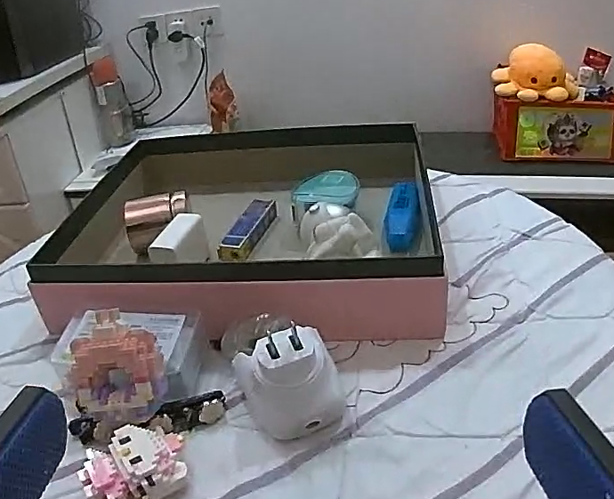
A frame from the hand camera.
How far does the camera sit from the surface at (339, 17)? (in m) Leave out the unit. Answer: 1.370
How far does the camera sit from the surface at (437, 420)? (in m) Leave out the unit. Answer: 0.281
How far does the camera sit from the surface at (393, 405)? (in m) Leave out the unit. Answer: 0.294
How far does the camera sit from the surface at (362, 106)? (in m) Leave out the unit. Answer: 1.488
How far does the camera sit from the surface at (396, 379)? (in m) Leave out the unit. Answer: 0.313
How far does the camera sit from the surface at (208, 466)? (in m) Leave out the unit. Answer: 0.270
